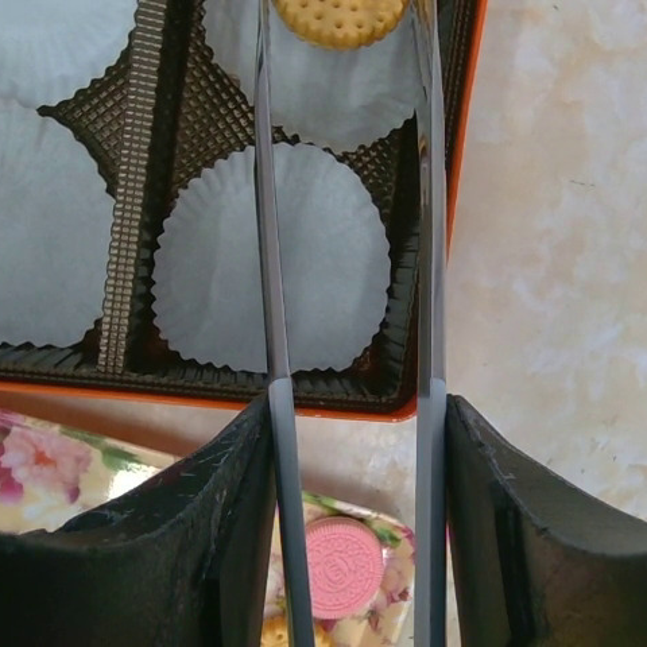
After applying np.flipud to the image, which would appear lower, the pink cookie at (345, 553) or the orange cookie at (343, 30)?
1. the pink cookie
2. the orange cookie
2

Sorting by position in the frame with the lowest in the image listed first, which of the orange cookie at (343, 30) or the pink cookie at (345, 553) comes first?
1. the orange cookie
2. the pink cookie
2

